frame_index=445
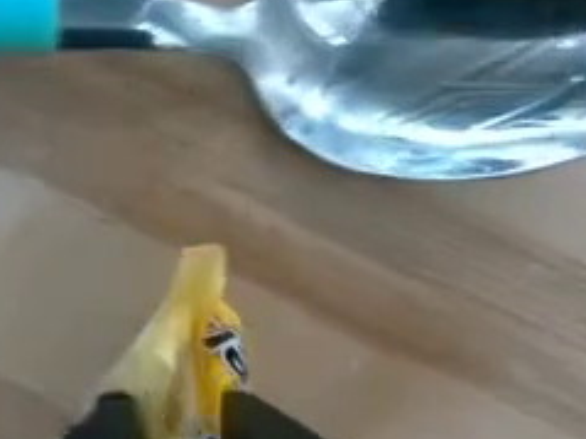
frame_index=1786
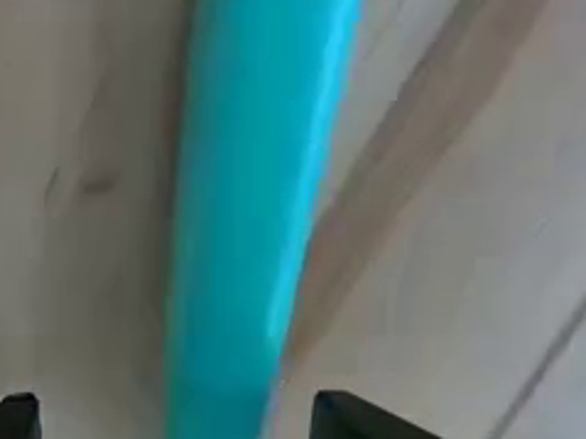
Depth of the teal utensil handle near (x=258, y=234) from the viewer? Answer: The scene depth at the teal utensil handle near (x=258, y=234) is 0.103 meters.
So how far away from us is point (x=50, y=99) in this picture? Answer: The distance between the lens and point (x=50, y=99) is 0.103 meters.
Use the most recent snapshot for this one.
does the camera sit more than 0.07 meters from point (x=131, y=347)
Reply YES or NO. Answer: YES
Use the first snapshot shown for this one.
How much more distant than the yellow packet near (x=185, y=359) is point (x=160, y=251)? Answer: From the camera, point (x=160, y=251) is more distant than the yellow packet near (x=185, y=359) by 0.023 meters.
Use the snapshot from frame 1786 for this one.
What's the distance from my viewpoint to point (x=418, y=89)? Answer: The range from the camera to point (x=418, y=89) is 0.119 meters.
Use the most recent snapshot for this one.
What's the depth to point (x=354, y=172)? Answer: The depth of point (x=354, y=172) is 0.118 meters.
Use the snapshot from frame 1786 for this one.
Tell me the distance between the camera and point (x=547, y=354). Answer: From the look of it, point (x=547, y=354) is 0.134 meters from the camera.
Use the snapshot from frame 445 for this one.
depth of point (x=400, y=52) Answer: From the look of it, point (x=400, y=52) is 0.122 meters from the camera.
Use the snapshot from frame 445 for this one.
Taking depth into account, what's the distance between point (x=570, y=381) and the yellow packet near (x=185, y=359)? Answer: The 3D distance between point (x=570, y=381) and the yellow packet near (x=185, y=359) comes to 0.072 meters.
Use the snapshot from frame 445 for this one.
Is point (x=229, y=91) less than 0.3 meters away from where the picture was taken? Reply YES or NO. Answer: YES
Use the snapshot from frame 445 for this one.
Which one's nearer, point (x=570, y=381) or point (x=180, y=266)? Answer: Measured from the camera, the closer of point (x=570, y=381) and point (x=180, y=266) is point (x=180, y=266).
